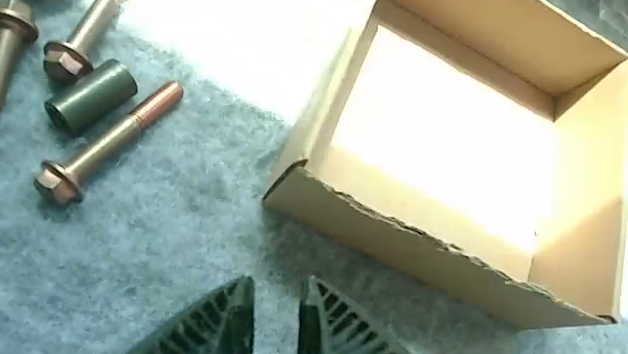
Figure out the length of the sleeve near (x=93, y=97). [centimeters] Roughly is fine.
4
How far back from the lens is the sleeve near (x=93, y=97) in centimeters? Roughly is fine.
20
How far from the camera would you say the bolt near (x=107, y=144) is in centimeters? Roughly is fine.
20
